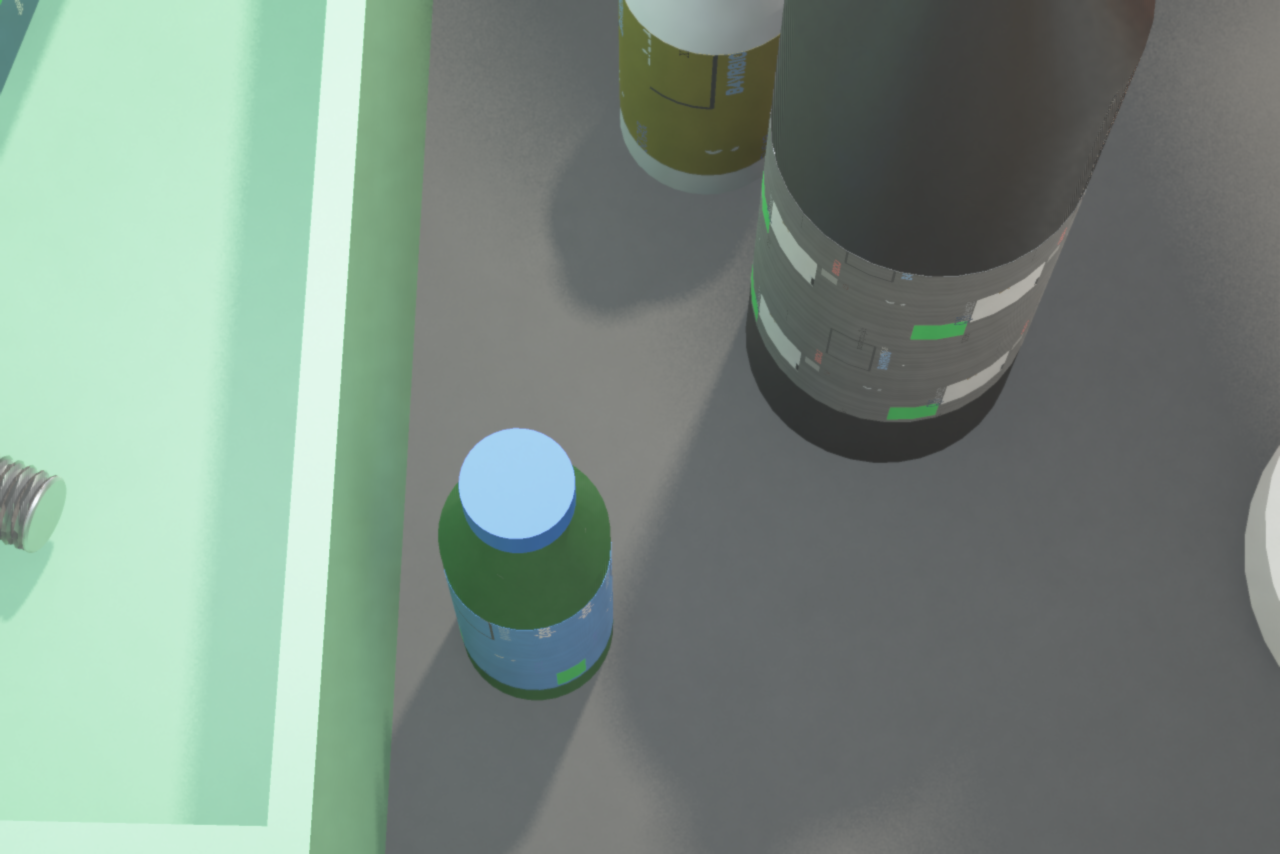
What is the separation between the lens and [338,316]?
0.619 meters

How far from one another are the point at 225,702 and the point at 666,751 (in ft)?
0.453

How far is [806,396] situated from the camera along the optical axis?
2.475 ft

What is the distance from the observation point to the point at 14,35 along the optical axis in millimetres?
745

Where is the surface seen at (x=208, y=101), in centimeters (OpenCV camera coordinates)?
(-14.6, -11.0, 82.5)

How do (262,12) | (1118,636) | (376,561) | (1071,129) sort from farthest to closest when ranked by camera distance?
(262,12) → (1118,636) → (376,561) → (1071,129)

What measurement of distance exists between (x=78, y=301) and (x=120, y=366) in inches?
1.09

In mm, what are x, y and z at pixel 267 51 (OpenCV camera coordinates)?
(-127, -128, 831)

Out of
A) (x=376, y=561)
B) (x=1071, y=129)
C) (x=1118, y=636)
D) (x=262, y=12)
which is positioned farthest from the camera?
(x=262, y=12)

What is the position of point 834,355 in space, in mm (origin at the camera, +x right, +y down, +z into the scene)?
(57, -21, 711)

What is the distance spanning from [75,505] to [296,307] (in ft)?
0.315

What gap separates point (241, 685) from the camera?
2.487 ft

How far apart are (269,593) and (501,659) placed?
3.68 inches

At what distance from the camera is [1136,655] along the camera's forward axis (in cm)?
76.5

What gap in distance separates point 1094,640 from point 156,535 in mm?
299

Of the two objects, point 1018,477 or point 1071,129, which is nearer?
point 1071,129

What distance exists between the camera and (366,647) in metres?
0.683

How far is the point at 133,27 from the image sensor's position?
834 mm

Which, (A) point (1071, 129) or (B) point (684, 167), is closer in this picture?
(A) point (1071, 129)

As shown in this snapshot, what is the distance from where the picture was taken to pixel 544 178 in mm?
819

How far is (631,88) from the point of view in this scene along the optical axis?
2.544ft

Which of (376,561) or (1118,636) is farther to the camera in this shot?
(1118,636)

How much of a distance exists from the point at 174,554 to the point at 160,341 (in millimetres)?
73
